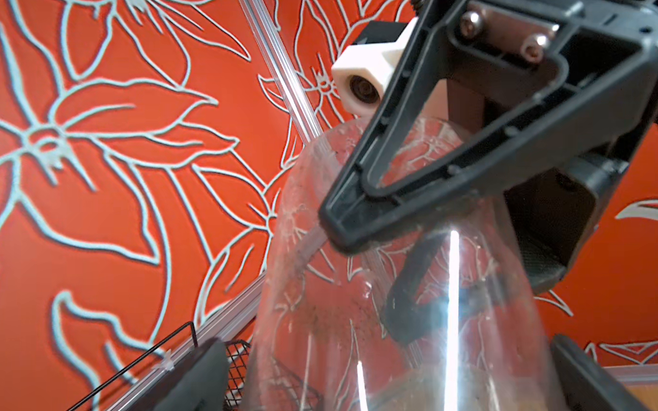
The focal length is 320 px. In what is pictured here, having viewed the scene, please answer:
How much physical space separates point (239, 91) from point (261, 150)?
0.356ft

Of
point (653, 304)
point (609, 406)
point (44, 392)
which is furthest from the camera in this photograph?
point (653, 304)

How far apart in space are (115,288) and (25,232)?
3.59 inches

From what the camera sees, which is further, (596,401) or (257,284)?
(257,284)

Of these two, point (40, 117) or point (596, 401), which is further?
point (40, 117)

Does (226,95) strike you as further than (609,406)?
Yes

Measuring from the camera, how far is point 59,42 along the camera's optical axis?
0.411 meters

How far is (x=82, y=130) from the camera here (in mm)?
411

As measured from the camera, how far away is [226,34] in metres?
0.612

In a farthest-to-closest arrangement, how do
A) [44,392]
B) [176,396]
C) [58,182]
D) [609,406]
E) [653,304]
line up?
1. [653,304]
2. [58,182]
3. [44,392]
4. [176,396]
5. [609,406]

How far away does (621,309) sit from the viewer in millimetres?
522

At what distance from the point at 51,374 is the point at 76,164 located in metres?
0.190

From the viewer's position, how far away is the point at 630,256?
483 mm

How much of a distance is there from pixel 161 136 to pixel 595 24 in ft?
1.641

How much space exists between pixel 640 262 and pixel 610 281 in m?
0.056

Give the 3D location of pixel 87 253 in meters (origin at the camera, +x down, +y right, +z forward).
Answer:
(0.043, -0.245, 0.391)

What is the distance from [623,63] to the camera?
0.070 metres

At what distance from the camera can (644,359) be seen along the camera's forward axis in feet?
1.744

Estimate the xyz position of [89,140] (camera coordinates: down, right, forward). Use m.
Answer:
(-0.073, -0.267, 0.413)

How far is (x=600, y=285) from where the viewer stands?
0.525 m

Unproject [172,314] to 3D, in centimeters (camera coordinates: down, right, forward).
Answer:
(11.8, -18.0, 43.9)

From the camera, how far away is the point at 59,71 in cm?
40.6

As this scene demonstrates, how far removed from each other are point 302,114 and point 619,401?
68.7 centimetres
